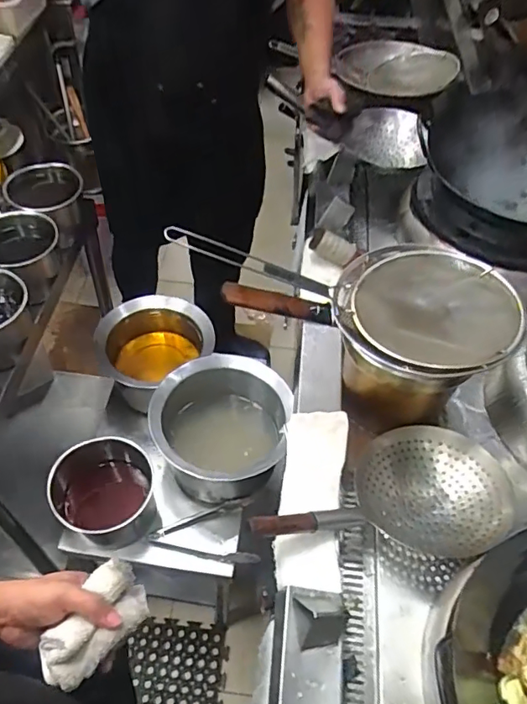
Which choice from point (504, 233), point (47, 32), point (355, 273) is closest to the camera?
point (355, 273)

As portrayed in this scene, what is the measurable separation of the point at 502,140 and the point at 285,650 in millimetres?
1016

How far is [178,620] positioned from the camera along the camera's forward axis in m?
1.332

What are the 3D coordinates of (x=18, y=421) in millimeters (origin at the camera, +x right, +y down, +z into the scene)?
(-728, 211, 1475)

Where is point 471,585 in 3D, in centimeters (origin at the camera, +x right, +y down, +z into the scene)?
(26.8, 30.6, 66.3)

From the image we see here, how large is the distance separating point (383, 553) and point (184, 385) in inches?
20.03

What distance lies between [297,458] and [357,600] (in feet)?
0.773

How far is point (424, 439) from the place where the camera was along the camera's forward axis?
87.6 centimetres

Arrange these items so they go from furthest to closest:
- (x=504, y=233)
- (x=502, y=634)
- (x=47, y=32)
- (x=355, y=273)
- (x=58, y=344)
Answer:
(x=58, y=344) > (x=47, y=32) > (x=504, y=233) > (x=355, y=273) > (x=502, y=634)

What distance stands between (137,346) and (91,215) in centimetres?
29.7

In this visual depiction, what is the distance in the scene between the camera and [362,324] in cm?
80.1

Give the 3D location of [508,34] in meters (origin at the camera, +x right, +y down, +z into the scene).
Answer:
(0.546, -0.700, 1.350)

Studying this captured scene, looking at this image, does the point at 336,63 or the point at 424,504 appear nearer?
the point at 424,504

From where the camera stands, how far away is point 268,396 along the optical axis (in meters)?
1.058

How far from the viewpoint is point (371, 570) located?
2.586ft

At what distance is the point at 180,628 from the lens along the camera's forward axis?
1325 millimetres

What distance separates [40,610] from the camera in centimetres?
46.9

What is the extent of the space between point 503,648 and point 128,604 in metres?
0.482

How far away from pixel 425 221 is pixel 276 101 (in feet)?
3.453

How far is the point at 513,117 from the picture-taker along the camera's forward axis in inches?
45.41

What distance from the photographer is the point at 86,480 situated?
1.054 m

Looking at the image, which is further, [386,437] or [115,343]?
[115,343]
